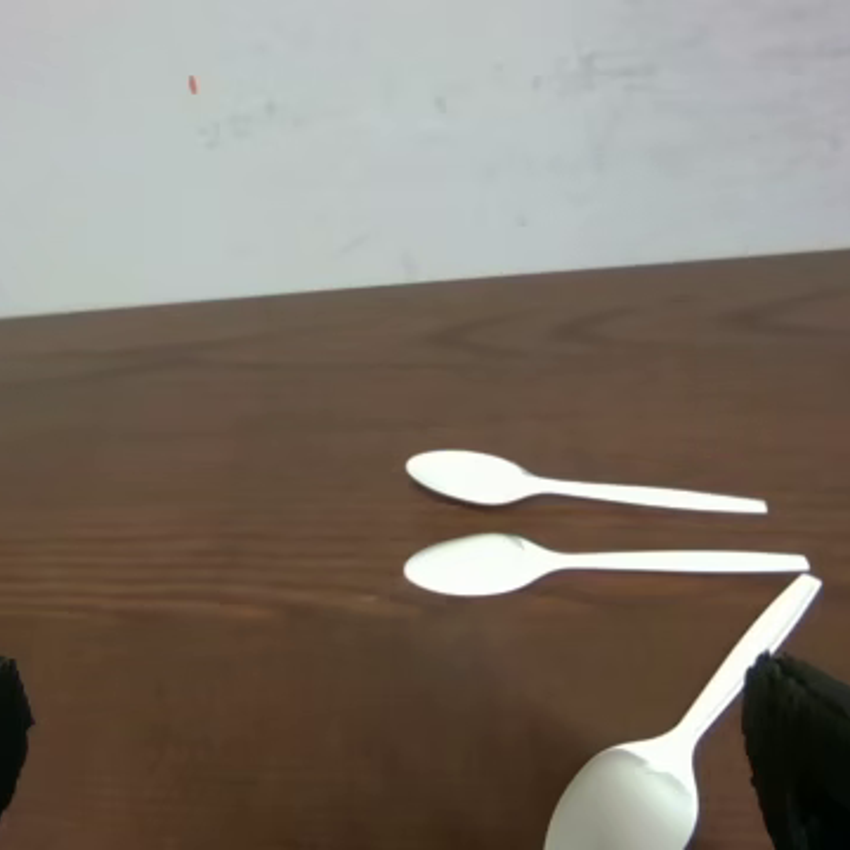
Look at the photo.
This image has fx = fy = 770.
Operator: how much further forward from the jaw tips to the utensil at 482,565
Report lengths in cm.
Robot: 20.9 centimetres.
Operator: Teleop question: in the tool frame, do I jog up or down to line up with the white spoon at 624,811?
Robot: Down.
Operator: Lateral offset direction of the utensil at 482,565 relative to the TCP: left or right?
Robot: Right.
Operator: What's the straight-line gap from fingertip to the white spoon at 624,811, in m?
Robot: 0.186 metres.
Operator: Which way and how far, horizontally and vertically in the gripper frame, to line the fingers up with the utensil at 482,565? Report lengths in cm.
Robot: Right: 4.8 centimetres and down: 13.4 centimetres.
